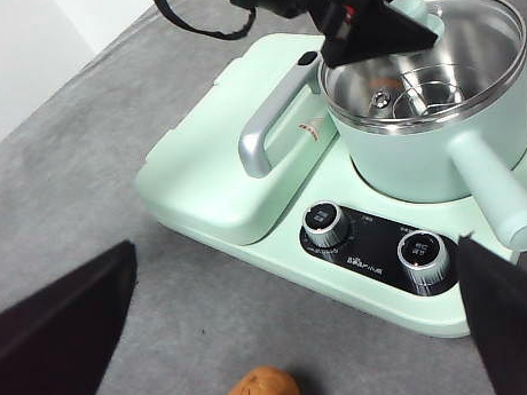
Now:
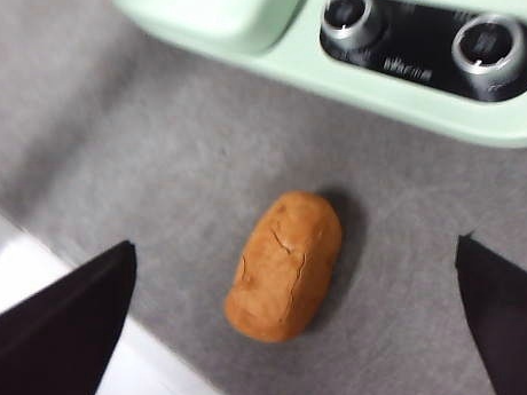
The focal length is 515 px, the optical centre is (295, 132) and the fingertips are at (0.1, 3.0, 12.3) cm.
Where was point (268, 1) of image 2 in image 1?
[263, 204]
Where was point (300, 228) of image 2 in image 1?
out of view
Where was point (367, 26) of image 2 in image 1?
[336, 230]
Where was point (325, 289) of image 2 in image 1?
out of view
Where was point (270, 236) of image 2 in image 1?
out of view
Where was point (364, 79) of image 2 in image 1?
[332, 271]
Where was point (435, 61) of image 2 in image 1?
[385, 261]
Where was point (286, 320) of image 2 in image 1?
out of view
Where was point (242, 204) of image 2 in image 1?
[214, 381]
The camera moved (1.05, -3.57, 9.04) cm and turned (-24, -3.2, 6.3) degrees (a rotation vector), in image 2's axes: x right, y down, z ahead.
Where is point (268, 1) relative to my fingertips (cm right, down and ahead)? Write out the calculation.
Match in image 1: (263, 204)
Lens distortion: small, but the point shifts too little to triangulate reliably
Depth by eye ≈ 32.9 cm
Right of the camera = (x − centre x) × depth / focal length = (268 − 295) × 32.9 / 515 = -1.7 cm
Down from the camera = (y − centre y) × depth / focal length = (1 − 132) × 32.9 / 515 = -8.4 cm
Offset = (right, down, depth) − fingertips = (-1.7, -8.4, 32.9) − (0.1, 3.0, 12.3) = (-1.8, -11.4, 20.6) cm
Would the fingertips close on that exact spot? no
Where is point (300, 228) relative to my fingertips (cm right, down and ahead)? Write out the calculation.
Match in image 1: out of view, so can't triangulate
Depth by eye ≈ 30.6 cm
Right of the camera = (x − centre x) × depth / focal length = (300 − 295) × 30.6 / 515 = 0.3 cm
Down from the camera = (y − centre y) × depth / focal length = (228 − 132) × 30.6 / 515 = 5.7 cm
Offset = (right, down, depth) − fingertips = (0.3, 5.7, 30.6) − (0.1, 3.0, 12.3) = (0.2, 2.7, 18.3) cm
Would the fingertips close on that exact spot? no
